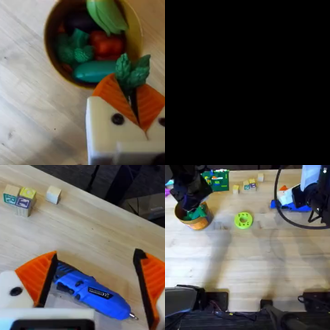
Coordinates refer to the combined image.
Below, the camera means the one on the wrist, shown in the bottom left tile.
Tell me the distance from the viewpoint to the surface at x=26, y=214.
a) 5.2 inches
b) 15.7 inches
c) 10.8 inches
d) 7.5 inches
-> b) 15.7 inches
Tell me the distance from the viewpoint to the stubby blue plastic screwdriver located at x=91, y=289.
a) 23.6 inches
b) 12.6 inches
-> b) 12.6 inches
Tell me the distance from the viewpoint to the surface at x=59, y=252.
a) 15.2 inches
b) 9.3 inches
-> a) 15.2 inches
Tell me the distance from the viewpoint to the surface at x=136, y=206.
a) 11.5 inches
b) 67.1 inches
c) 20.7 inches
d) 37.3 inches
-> b) 67.1 inches
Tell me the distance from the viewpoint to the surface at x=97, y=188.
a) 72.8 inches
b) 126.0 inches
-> a) 72.8 inches
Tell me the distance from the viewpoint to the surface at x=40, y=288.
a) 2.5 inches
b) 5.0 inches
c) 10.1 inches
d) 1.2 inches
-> b) 5.0 inches
